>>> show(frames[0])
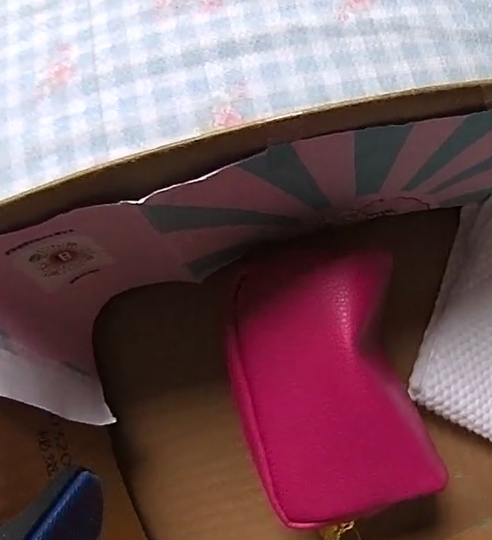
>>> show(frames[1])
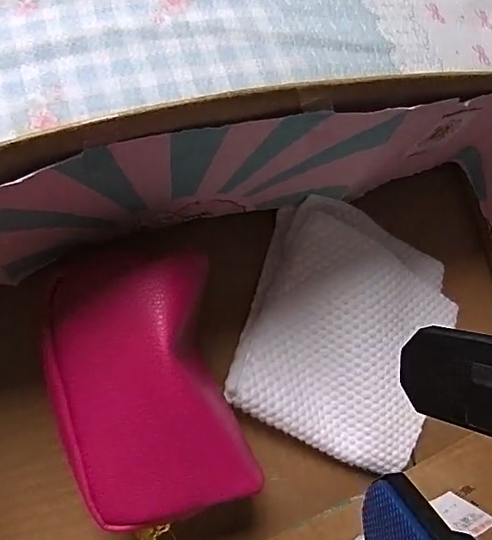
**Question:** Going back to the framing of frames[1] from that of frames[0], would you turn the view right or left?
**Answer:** Right

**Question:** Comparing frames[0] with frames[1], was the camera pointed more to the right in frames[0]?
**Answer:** No

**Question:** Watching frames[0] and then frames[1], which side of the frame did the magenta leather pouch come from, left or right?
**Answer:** Right

